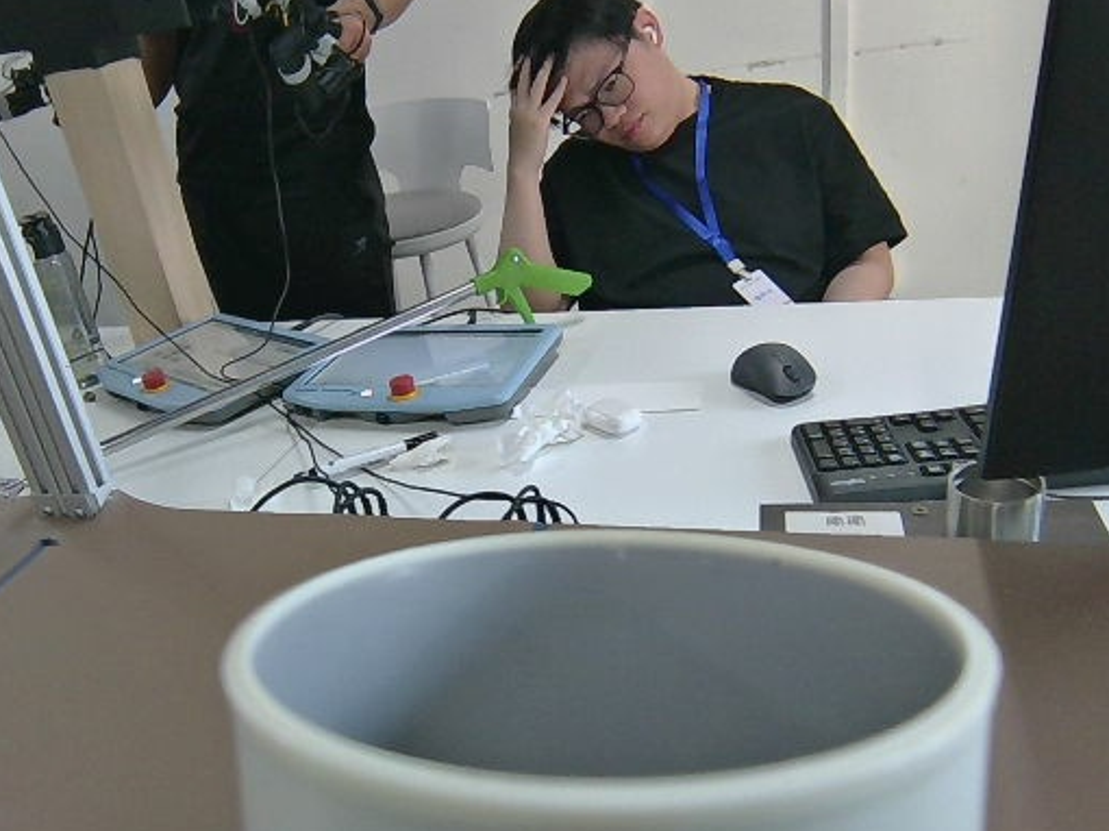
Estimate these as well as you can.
- The cup located at (990, 510) — how wide is it in reality (centimeters)?
= 3.7
